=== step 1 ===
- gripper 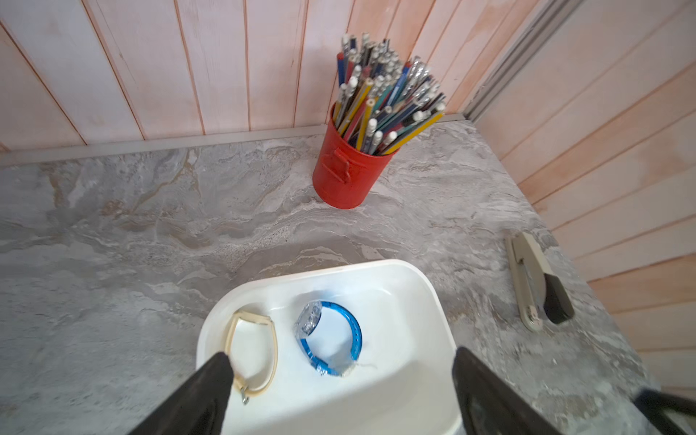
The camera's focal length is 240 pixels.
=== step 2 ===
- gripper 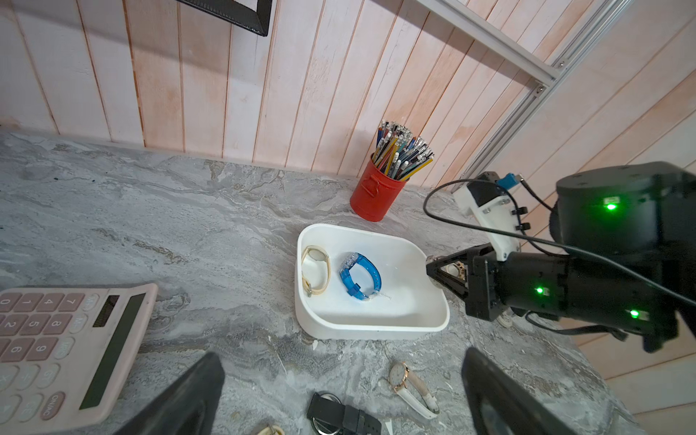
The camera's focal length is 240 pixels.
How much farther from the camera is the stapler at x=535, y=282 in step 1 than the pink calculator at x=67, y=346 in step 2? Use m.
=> 0.155 m.
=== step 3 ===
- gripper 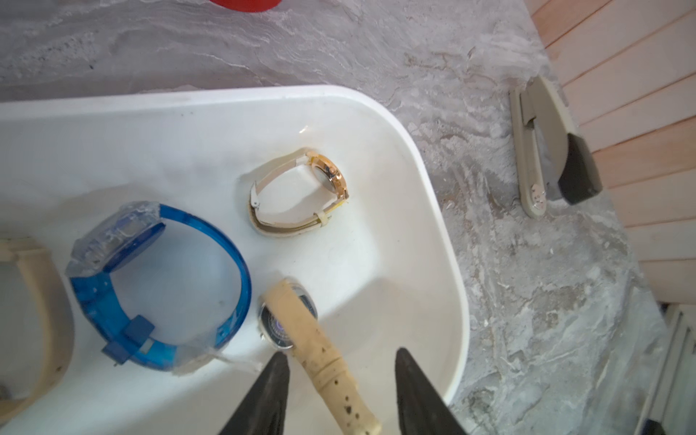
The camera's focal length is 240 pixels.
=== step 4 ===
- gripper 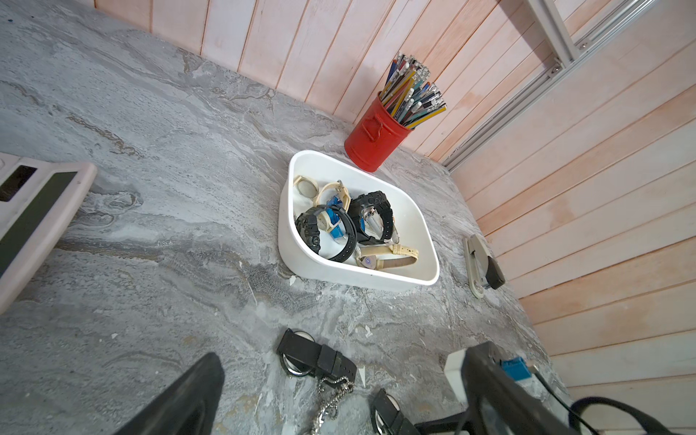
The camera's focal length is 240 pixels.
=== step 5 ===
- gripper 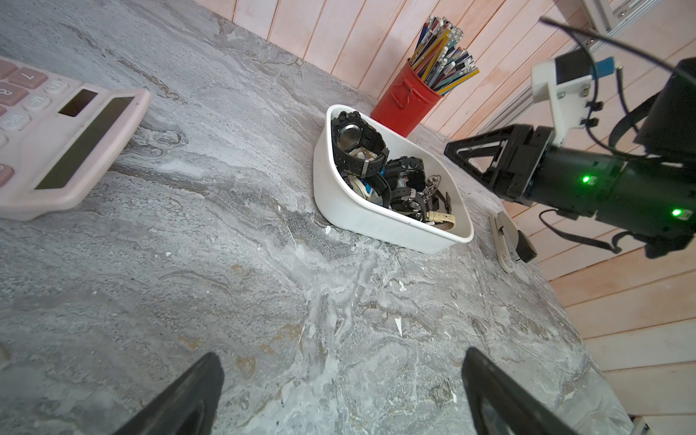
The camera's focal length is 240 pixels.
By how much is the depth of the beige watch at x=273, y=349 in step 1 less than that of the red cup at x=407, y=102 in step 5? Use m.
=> 0.182 m.
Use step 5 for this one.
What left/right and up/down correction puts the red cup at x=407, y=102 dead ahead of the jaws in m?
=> Right: 0.118 m / up: 0.071 m.
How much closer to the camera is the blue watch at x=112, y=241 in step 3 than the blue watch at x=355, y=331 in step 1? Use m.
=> 0.177 m.
